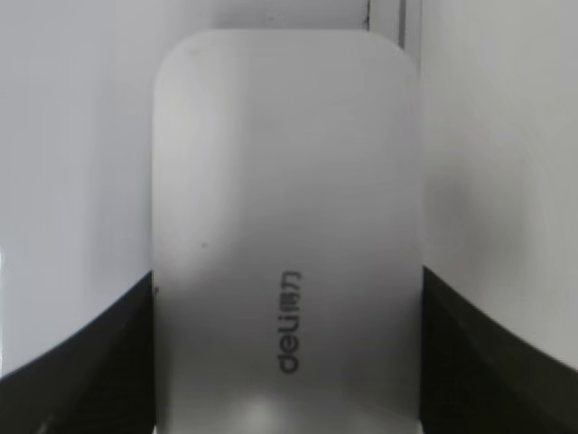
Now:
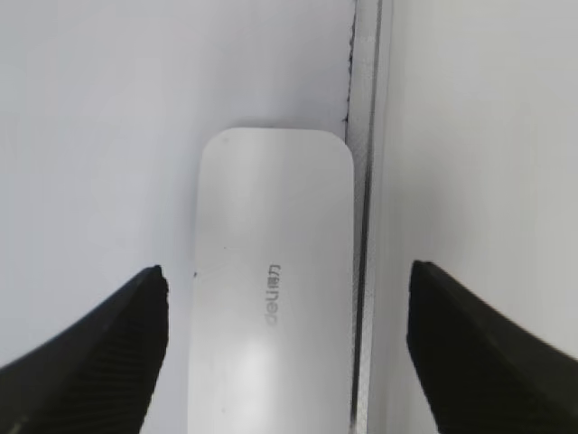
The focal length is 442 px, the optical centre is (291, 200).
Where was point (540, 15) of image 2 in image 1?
out of view
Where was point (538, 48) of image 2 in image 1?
out of view
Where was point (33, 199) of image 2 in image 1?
out of view
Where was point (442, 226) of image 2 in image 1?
[511, 197]
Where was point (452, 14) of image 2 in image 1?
out of view
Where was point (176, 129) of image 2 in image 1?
[144, 80]
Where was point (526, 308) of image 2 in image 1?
out of view
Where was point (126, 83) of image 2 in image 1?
[72, 18]
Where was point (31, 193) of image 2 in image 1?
out of view
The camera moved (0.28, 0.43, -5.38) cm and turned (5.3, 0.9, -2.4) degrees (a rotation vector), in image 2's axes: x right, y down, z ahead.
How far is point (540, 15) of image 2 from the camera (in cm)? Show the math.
In image 1: out of view, so can't triangulate
Depth ≈ 22.3 cm
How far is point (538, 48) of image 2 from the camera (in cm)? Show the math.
In image 1: out of view, so can't triangulate
Depth ≈ 22.1 cm
